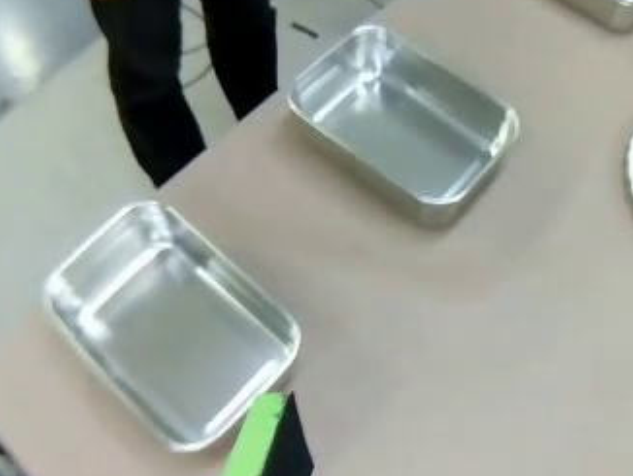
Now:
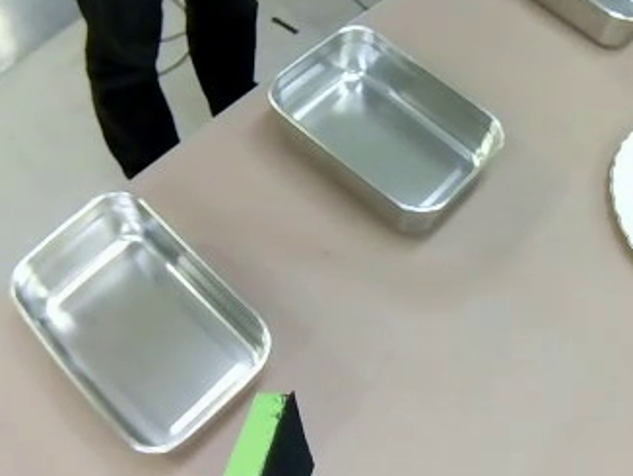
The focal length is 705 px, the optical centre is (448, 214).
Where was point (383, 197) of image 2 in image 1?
[403, 191]
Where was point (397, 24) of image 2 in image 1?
[410, 21]
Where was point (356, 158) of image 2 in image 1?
[376, 155]
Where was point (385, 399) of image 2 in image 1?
[414, 388]
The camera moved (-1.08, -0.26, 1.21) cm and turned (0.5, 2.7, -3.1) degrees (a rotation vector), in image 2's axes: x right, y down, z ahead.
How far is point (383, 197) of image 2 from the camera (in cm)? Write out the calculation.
Match in image 1: (403, 191)
Lens distortion: small
Corrected for the turn = (403, 191) rotated by (-0.5, -2.7, 3.1) degrees = (371, 194)
Parallax in x = 371 - 383 = -12 px
Pixels from centre = 371 - 448 = -77 px
Depth = (focal length * move right - pixels from centre * move ahead) / parallax = (705 * (-1.08) - (-77) * 1.21) / (-12) = (-761.4 - (-93.17)) / (-12) = -668.23 / (-12) = 55.7 cm
